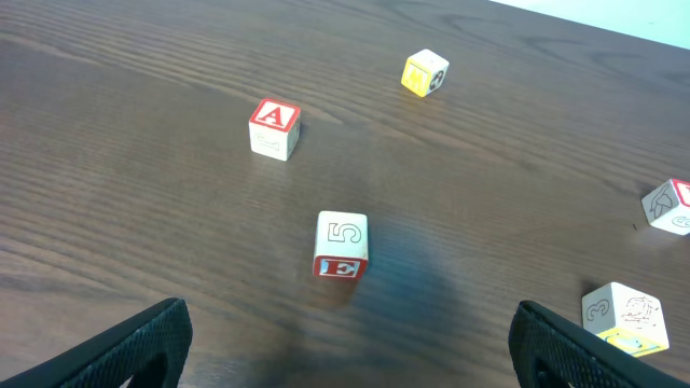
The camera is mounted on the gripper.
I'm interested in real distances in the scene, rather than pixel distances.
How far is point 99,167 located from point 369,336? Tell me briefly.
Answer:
Somewhere around 21.6 centimetres.
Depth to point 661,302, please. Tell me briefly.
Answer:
About 24.7 centimetres from the camera.
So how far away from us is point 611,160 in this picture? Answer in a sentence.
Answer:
I'd estimate 33.5 centimetres.
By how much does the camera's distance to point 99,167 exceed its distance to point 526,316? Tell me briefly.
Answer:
Looks like 15.5 centimetres.
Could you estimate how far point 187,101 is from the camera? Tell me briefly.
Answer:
29.4 centimetres, roughly.
